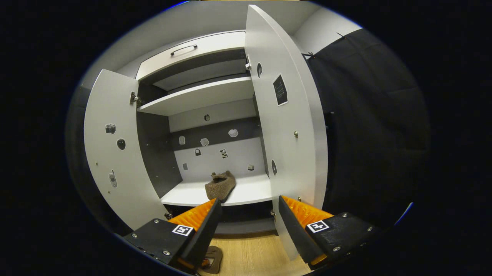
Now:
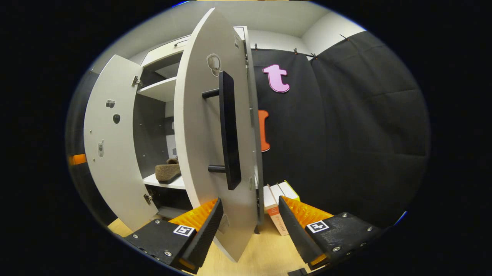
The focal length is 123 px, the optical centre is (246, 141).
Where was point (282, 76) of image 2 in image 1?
hidden
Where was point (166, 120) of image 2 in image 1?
[172, 135]
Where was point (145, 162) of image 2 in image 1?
[158, 182]
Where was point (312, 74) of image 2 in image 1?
[312, 74]
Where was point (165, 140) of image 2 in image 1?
[173, 156]
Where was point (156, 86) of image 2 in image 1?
[159, 102]
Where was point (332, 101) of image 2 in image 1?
[334, 101]
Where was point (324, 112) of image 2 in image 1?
[328, 112]
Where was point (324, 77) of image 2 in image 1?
[324, 76]
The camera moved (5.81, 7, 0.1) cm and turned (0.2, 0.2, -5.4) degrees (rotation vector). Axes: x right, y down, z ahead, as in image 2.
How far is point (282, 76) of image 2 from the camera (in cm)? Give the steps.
Same point in image 1: hidden, so can't triangulate
Depth: about 91.3 cm
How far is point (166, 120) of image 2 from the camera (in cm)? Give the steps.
Same point in image 1: (172, 135)
Lens distortion: too large to triangulate
Depth: about 66.7 cm
